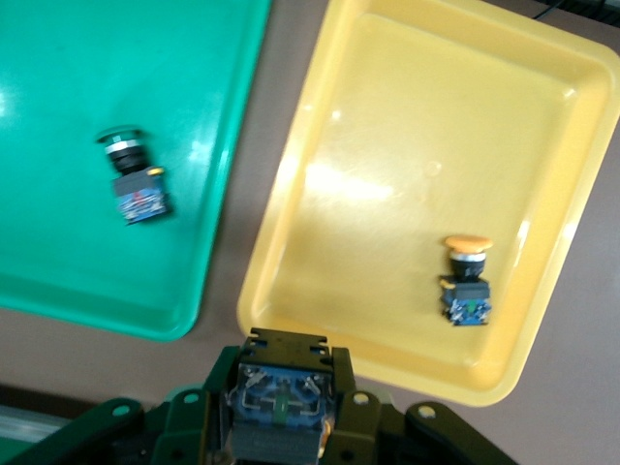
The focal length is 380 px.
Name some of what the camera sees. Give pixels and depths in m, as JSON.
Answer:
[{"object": "yellow-capped button", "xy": [280, 401], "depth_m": 0.129}]

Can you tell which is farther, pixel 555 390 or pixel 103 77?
pixel 555 390

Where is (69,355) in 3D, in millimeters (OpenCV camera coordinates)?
(-226, 112, 345)

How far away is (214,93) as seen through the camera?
0.33 metres

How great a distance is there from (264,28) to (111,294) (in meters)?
0.27

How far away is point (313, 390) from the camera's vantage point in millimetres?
130

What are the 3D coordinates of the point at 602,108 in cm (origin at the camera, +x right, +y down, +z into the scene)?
(25.3, -11.0, 32.5)

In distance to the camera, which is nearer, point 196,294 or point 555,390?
point 196,294

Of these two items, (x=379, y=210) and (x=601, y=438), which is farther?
(x=601, y=438)

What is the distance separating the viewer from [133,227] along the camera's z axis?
33.6cm

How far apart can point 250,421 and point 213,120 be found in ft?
0.88

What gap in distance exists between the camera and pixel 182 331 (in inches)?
12.87

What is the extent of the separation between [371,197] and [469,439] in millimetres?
263

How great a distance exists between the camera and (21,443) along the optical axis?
0.910 ft

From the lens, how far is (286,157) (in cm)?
31.1

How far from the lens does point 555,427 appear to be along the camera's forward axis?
0.38 meters

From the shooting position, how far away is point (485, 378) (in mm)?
354

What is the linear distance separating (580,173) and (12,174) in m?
0.50
